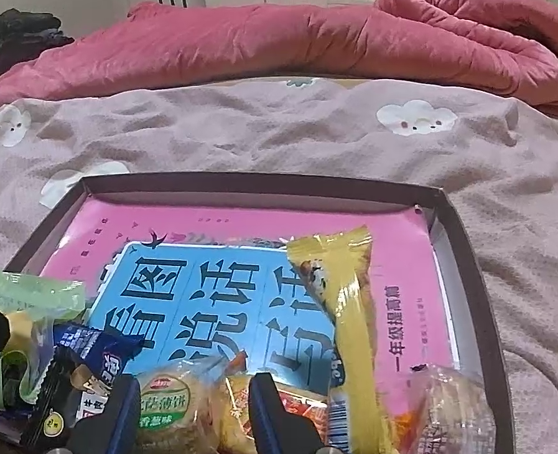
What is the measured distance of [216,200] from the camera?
0.304 m

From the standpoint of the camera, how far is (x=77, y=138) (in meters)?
0.396

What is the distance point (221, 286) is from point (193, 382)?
0.105 metres

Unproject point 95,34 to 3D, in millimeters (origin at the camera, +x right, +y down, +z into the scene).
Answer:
(-459, -548, 862)

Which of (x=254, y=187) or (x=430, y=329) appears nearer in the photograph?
(x=430, y=329)

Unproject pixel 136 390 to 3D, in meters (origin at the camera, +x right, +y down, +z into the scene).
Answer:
(-0.041, 0.047, 0.099)

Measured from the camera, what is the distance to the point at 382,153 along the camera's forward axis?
344 millimetres

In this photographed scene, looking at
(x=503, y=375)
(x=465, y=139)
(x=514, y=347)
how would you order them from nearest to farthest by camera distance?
(x=503, y=375) < (x=514, y=347) < (x=465, y=139)

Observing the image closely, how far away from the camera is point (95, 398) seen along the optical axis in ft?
0.437

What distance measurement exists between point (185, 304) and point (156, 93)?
1.133 ft

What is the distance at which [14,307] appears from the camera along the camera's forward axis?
6.54 inches

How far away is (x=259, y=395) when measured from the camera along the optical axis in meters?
0.102

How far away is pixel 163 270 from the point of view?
0.250 m

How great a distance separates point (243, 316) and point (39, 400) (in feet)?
0.405

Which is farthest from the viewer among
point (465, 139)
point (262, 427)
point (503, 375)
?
point (465, 139)

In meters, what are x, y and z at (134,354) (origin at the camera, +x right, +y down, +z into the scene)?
(-0.080, 0.071, 0.194)

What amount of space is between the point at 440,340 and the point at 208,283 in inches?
5.86

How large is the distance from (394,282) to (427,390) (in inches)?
3.86

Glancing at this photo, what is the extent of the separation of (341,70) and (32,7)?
7.654 ft

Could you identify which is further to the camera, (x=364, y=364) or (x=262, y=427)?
(x=364, y=364)

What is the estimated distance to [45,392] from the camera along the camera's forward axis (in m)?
0.130

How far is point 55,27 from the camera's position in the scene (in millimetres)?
1756

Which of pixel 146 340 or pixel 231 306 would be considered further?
pixel 231 306
